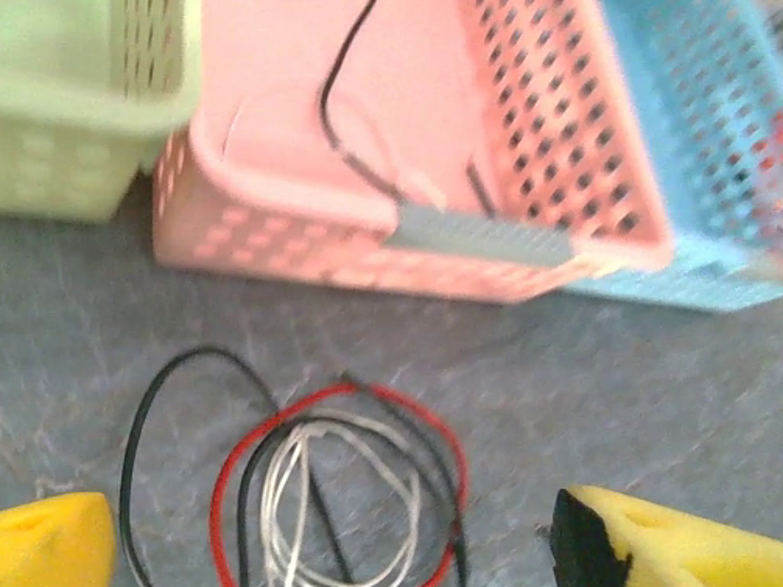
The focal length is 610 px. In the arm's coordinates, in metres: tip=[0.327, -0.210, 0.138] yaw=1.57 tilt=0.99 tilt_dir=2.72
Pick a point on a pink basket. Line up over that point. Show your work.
Pink basket: pixel (298, 240)
Where the gripper would land: (125, 545)
Offset right in the image ≈ 0.037 m
Offset up in the image ≈ 0.098 m
Image right, in the arm's axes = (cos(yaw), sin(yaw)) = (cos(1.57), sin(1.57)) = (0.001, 1.000)
Image up, in the arm's axes = (-sin(yaw), cos(yaw)) = (-1.000, 0.001)
Move = offset right · image right + offset up · image up = 0.037 · (0.001, 1.000) + 0.098 · (-1.000, 0.001) = (-0.098, 0.037) m
Target = tip + move = (0.327, -0.210) + (-0.098, 0.037) = (0.229, -0.173) m
Length of the move = √((-0.098)² + 0.037²) = 0.105 m
Lined up to begin with (within 0.02 m)? 0.105 ≥ 0.02, so no
